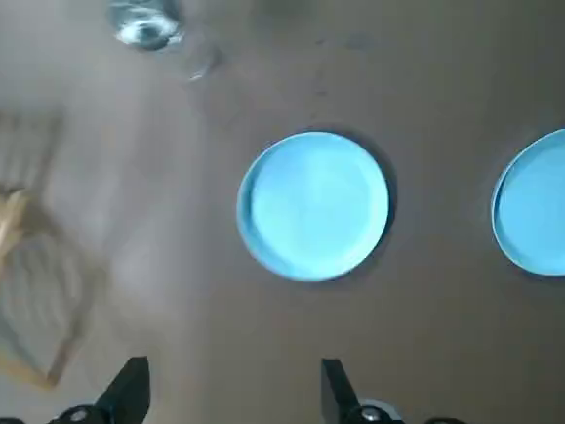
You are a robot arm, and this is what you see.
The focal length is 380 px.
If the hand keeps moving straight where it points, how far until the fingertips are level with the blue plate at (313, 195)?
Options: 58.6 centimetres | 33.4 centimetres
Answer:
33.4 centimetres
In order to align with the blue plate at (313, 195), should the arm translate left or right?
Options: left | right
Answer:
right
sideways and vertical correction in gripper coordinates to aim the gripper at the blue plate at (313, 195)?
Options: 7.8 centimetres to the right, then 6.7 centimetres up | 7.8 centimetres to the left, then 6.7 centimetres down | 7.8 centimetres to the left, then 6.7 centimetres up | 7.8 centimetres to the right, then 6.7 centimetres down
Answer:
7.8 centimetres to the right, then 6.7 centimetres up
